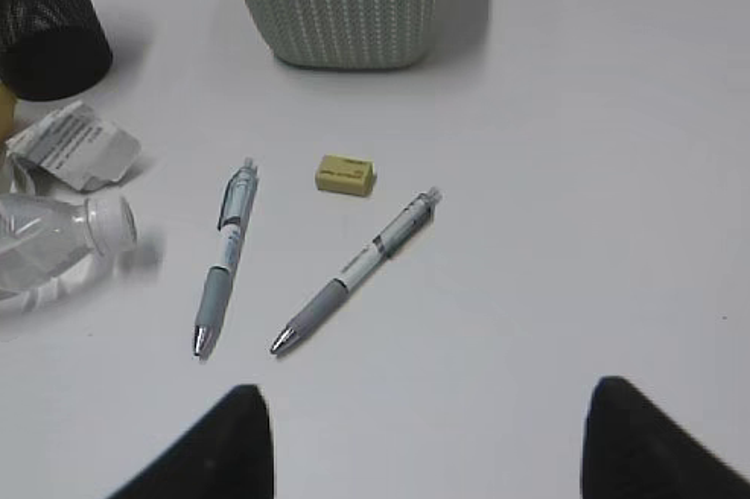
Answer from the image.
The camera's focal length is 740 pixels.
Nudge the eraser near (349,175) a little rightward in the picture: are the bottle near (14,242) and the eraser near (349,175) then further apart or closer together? further apart
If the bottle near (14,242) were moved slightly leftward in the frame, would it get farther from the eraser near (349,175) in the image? yes
